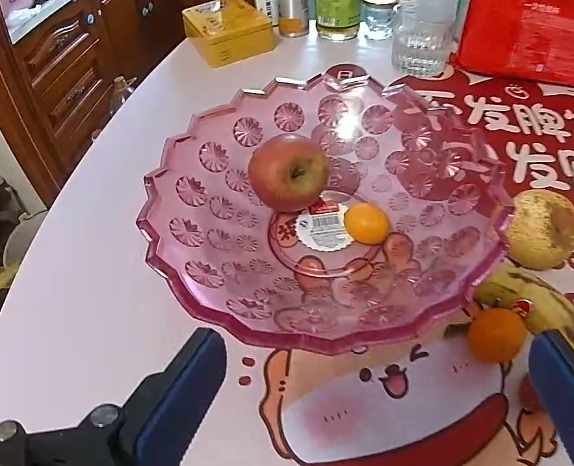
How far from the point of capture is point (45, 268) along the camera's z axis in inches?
13.54

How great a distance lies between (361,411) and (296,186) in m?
0.174

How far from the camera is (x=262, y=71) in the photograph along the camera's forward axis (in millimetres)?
520

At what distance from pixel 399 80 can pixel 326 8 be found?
0.551 feet

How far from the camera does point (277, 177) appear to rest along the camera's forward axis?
12.20 inches

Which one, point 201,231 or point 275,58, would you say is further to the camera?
point 275,58

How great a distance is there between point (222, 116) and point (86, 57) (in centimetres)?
127.6

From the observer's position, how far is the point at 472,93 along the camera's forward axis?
1.485 feet

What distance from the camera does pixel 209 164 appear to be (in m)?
0.340

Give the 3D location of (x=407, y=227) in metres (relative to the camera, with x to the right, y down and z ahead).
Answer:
(0.098, -0.004, 0.315)

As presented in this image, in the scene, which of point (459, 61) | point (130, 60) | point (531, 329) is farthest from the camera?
point (130, 60)

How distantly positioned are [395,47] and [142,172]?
0.356 meters

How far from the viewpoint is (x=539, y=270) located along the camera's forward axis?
284 mm

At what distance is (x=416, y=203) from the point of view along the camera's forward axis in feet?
1.055

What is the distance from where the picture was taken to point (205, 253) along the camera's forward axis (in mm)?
290

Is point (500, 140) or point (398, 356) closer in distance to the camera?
point (398, 356)

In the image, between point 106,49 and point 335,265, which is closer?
point 335,265

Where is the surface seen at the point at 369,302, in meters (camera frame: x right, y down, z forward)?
(0.055, 0.048, 0.266)

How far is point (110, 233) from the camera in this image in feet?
1.189

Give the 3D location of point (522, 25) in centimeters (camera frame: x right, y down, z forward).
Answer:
(29.1, -27.4, 40.1)

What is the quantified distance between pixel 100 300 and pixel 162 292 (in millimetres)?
61

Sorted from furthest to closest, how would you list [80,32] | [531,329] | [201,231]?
1. [80,32]
2. [201,231]
3. [531,329]

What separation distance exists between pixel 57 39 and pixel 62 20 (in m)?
0.071
